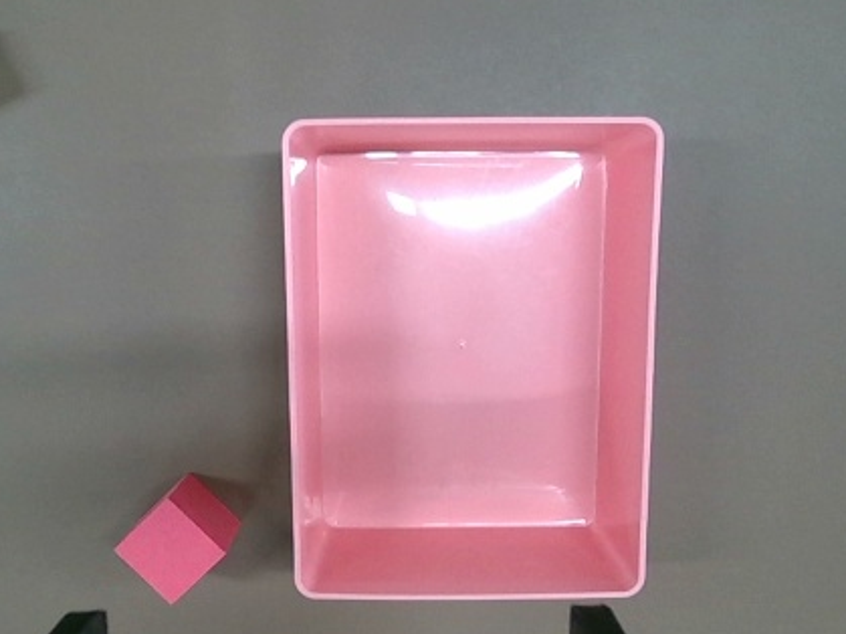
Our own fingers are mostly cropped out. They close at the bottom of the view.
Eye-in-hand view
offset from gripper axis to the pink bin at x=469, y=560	Right by 2.8 inches and down by 6.0 inches.
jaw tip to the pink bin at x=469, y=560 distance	17.1 inches.
